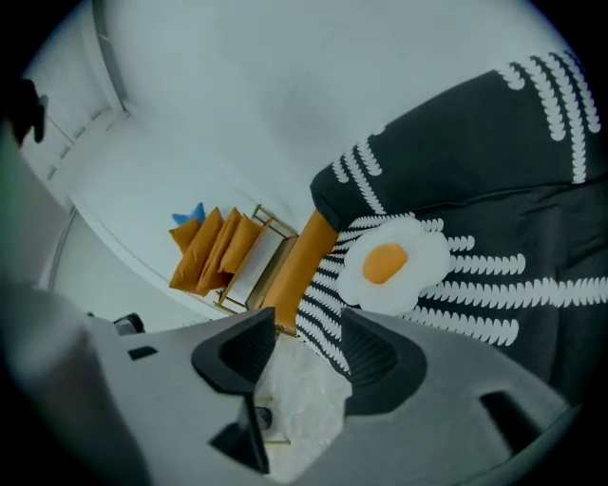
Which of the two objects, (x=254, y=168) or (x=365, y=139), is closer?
(x=365, y=139)

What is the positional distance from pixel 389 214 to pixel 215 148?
45.06 inches

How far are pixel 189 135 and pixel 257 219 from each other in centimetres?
88.1

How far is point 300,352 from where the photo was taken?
1052 millimetres

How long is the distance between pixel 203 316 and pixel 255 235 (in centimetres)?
82.6

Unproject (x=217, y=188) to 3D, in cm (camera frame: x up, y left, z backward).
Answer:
(40.8, 71.4, -101.2)

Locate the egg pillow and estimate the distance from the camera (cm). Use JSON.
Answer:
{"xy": [389, 264], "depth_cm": 32.9}

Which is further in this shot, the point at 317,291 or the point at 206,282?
the point at 206,282

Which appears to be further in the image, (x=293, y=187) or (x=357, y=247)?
(x=293, y=187)

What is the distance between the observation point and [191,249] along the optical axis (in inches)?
26.81

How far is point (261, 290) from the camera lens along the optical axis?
38.68 inches

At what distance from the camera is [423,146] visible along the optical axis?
270mm

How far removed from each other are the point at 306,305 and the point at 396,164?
595 millimetres

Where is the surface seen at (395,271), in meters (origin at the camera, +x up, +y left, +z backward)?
(-0.078, -0.218, -0.308)

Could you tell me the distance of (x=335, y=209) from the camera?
0.658 m

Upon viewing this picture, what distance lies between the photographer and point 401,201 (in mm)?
418

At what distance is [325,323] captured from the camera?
0.450 metres

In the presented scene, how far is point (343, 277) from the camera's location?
0.438m
